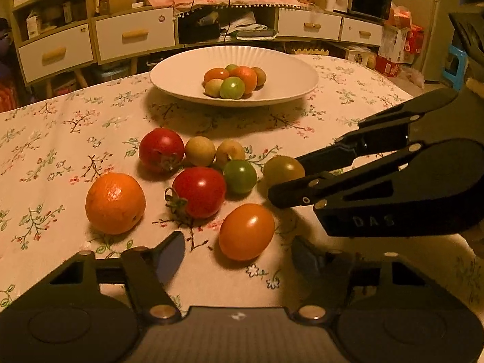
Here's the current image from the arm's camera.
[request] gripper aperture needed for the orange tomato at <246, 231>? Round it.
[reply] Maybe 4 centimetres.
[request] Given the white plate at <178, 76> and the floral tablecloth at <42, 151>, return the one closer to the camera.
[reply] It's the floral tablecloth.
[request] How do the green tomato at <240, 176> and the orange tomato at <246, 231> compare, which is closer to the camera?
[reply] That would be the orange tomato.
